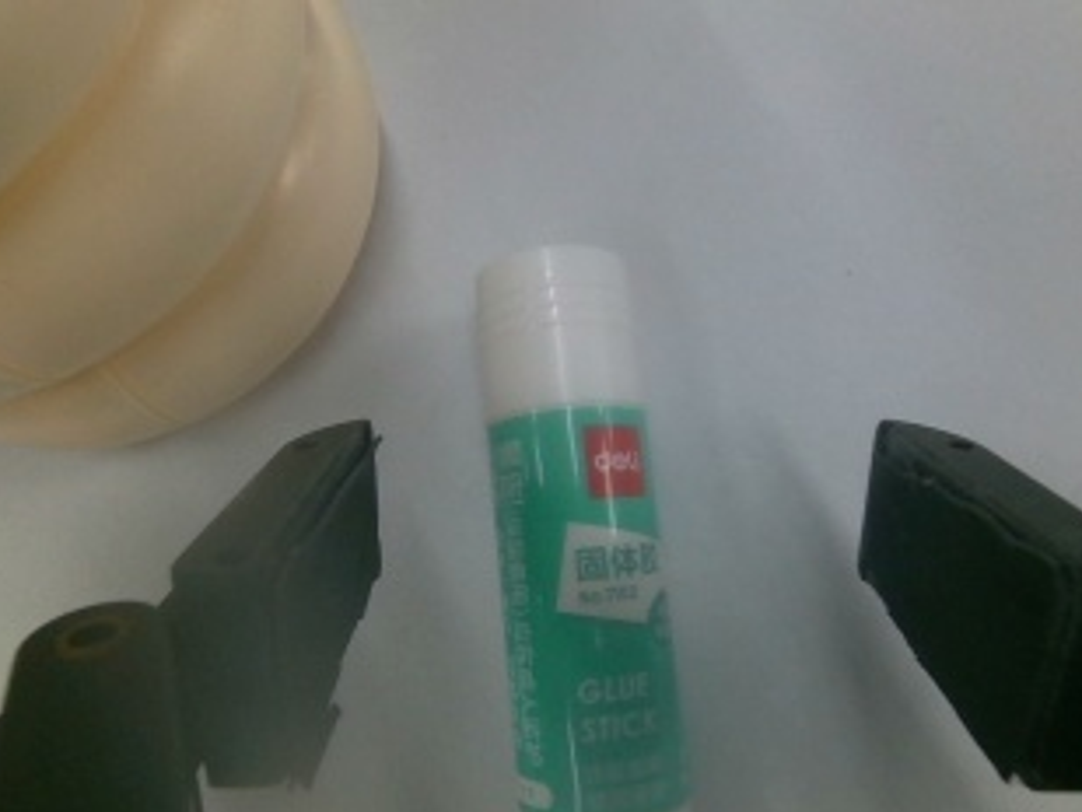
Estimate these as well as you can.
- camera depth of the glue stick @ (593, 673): 10.3 cm
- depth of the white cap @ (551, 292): 11.3 cm
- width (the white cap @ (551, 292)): 2.3 cm
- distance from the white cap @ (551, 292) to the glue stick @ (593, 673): 5.5 cm
